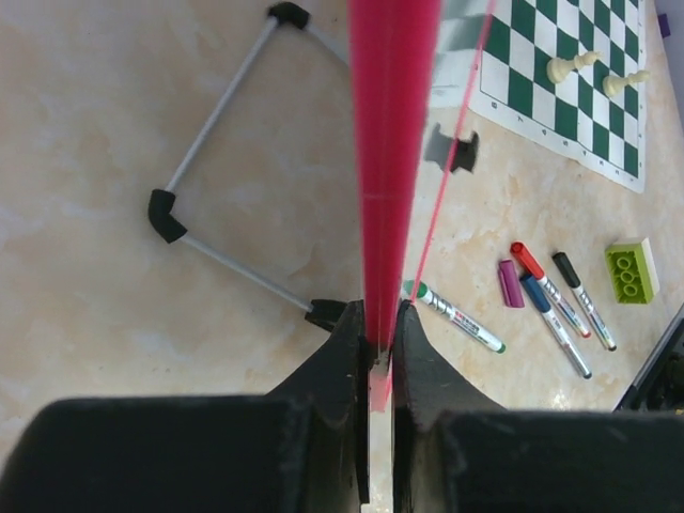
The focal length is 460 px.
- What depth does the camera see the surface at (223, 146) at, in centimeters?
= 25.2
- closer to camera: the surface at (145, 286) or the surface at (304, 150)?
= surface at (145, 286)
- How far away does the surface at (122, 243) sit from the point where this was shot, in centimeters?
= 22.3
- How far is the surface at (254, 244) from me, looking through this camera, in centimeters?
= 25.8
- Please identify which of the surface at (337, 143) and the surface at (26, 99) is nearest the camera.
= surface at (26, 99)
